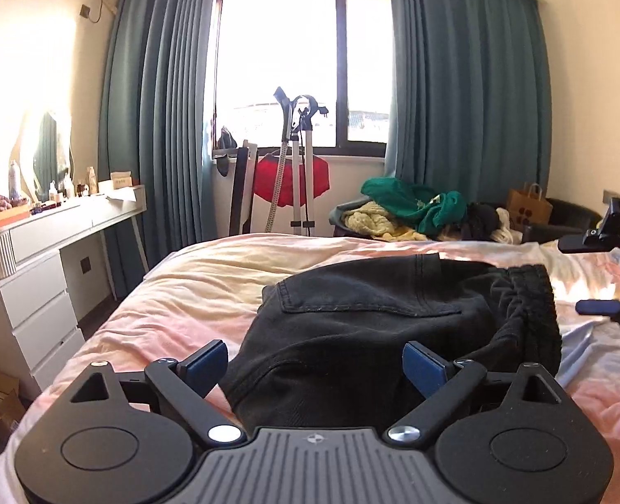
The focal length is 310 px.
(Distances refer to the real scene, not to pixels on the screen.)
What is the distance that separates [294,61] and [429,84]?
88.0 cm

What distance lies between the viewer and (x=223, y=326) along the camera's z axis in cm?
39.8

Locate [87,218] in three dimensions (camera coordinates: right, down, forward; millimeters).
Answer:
(-1023, -172, 1151)

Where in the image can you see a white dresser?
(45, 272)

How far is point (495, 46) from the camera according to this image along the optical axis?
1.483 meters

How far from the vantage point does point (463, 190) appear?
1786mm

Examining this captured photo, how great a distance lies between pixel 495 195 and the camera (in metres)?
1.801

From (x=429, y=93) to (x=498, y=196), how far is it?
82.7 centimetres

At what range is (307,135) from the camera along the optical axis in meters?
1.233

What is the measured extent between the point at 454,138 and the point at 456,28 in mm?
800

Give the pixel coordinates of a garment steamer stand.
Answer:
[300,161]

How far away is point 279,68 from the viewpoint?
181.0cm

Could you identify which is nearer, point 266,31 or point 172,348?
point 172,348

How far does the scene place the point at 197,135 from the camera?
1668mm

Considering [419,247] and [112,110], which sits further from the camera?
[112,110]

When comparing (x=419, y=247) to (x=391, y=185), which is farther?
(x=391, y=185)

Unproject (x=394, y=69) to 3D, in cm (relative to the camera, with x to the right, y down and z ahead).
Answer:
(48.5, -108.4, 155.0)

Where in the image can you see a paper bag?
(528, 208)

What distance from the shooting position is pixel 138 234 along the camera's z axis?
5.605 ft

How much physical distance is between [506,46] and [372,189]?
5.025ft
